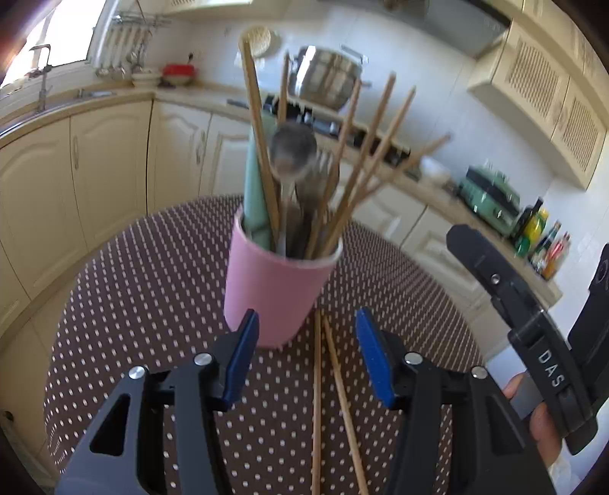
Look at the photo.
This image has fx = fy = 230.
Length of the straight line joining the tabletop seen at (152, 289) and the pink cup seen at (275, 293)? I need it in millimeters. Estimated: 144 millimeters.
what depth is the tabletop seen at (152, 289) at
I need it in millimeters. Roughly 199 millimeters from the viewpoint.
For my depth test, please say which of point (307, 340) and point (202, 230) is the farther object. Probably point (202, 230).
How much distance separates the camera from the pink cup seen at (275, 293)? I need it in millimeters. That's 155 millimeters.
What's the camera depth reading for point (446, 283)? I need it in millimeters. It's 747 millimeters away.
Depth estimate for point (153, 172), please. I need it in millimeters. It's 951 millimeters away.
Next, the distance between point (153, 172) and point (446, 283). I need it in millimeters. roughly 1407 millimeters
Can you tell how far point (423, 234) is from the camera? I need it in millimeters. Close to 690 millimeters.
